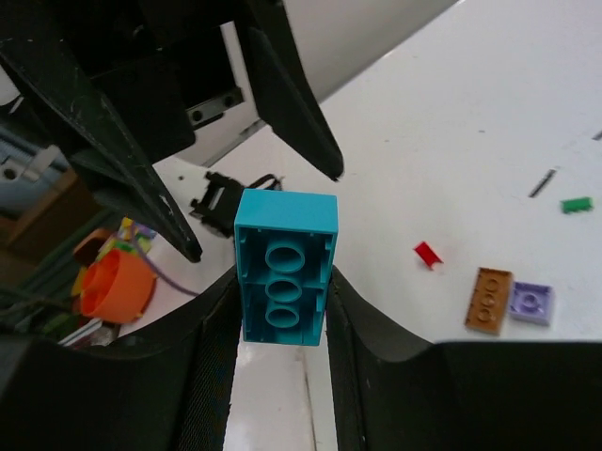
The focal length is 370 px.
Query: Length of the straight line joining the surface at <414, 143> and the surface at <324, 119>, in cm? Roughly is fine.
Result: 42 cm
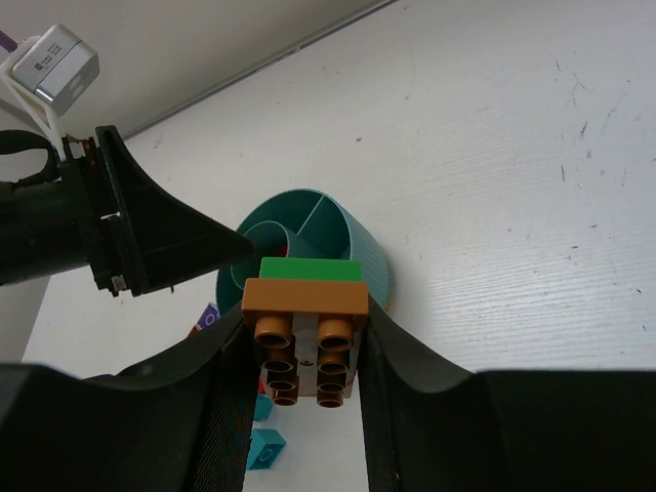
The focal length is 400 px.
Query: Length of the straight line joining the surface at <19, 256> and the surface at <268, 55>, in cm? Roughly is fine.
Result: 58 cm
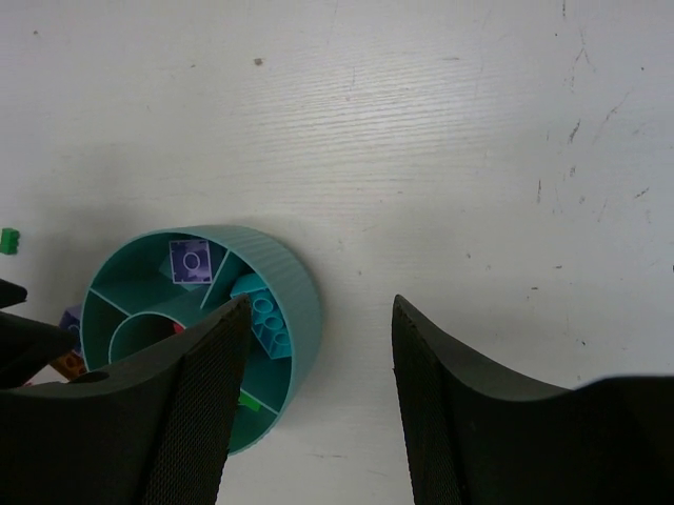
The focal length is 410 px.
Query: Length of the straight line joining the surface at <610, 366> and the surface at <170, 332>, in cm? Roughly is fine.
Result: 31 cm
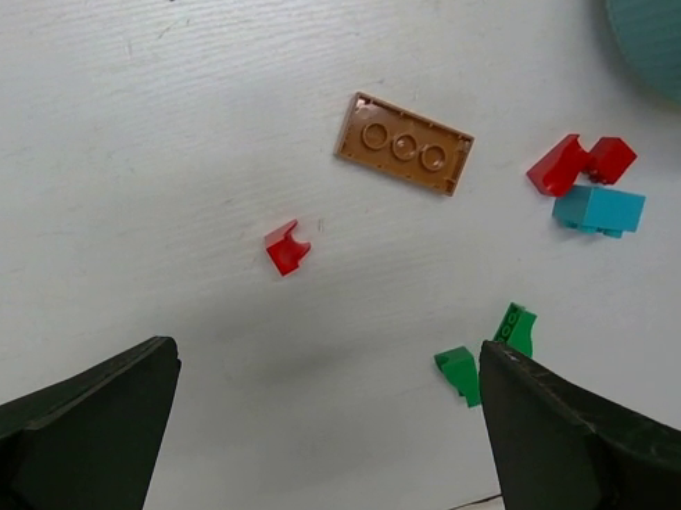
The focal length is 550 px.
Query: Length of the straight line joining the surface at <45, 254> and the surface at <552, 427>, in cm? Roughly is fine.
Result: 26 cm
